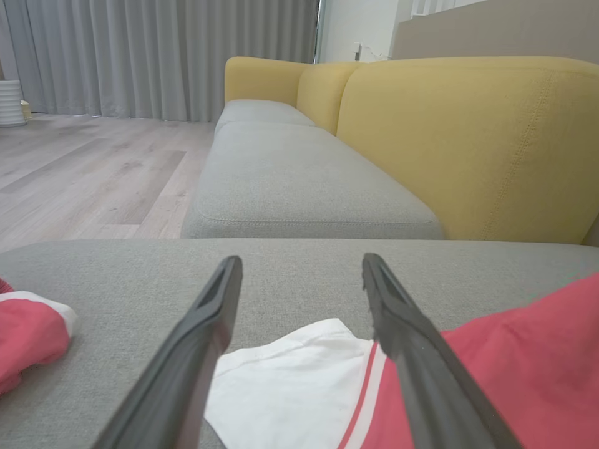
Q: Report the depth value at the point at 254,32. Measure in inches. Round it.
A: Roughly 129 inches from the viewpoint.
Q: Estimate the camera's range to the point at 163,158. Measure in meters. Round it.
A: About 2.05 meters from the camera.
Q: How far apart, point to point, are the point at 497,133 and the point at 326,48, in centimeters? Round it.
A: I'd say 288 centimeters.
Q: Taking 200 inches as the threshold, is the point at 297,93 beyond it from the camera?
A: no
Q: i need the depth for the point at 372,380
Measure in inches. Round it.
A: The depth is 9 inches.
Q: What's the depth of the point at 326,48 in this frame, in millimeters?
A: Around 3026 millimeters.
